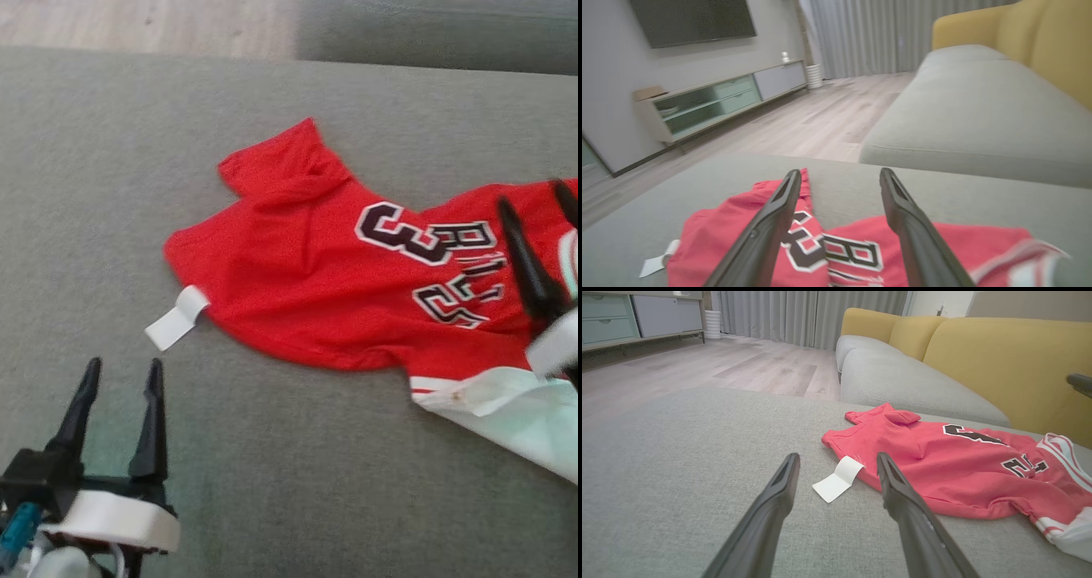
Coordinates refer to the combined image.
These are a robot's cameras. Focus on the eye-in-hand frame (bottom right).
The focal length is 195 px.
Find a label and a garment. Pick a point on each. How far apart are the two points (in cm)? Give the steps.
Label: at (837, 478), depth ≈ 21.0 cm
Garment: at (940, 466), depth ≈ 21.3 cm
Difference in the image plane ≈ 11.4 cm
Depth difference = 21.3 − 21.0 = 0.3 cm
Straight-line distance = √(difference in the image plane² + depth difference²) = √(11.4² + 0.3²) = 11.4 cm
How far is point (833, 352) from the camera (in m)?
3.160
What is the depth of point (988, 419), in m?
0.619
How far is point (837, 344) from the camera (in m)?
2.299
